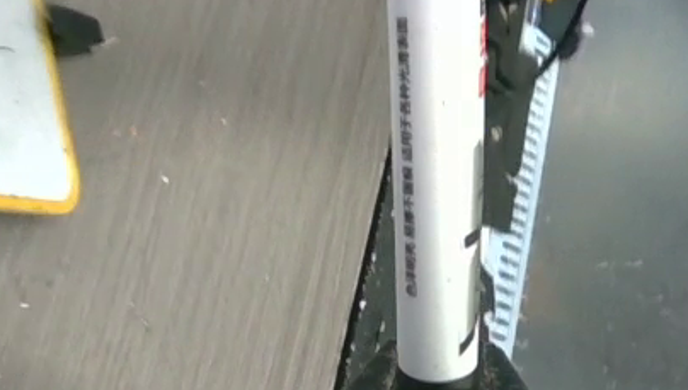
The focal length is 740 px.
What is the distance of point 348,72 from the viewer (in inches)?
19.33

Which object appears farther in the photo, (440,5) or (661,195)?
(661,195)

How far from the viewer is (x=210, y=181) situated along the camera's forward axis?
0.431m

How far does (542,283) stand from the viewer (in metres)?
0.535

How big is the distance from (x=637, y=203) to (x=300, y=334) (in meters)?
0.333

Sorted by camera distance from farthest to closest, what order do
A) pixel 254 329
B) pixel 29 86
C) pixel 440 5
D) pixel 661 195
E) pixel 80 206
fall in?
1. pixel 661 195
2. pixel 254 329
3. pixel 80 206
4. pixel 29 86
5. pixel 440 5

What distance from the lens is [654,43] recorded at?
0.657 metres

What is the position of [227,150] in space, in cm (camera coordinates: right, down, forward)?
(-6.4, -2.4, 43.9)

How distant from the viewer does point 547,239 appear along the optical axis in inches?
21.50

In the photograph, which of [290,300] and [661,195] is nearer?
[290,300]

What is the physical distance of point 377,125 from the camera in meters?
0.494

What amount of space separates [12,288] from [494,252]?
30.3 cm

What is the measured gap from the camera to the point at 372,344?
45.9 centimetres

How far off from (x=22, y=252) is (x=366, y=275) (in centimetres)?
19.2

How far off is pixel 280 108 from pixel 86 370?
0.607 ft

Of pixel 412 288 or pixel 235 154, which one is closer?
pixel 412 288

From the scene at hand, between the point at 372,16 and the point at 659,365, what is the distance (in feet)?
1.203

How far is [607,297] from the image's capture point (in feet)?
1.860

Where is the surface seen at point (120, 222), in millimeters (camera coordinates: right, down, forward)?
(-114, 15, 403)

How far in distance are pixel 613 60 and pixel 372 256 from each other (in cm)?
30.6

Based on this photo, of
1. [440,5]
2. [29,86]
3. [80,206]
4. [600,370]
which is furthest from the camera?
[600,370]

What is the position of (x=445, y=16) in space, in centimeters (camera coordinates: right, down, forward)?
(1.0, -1.8, 7.5)

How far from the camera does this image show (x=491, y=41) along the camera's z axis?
539mm
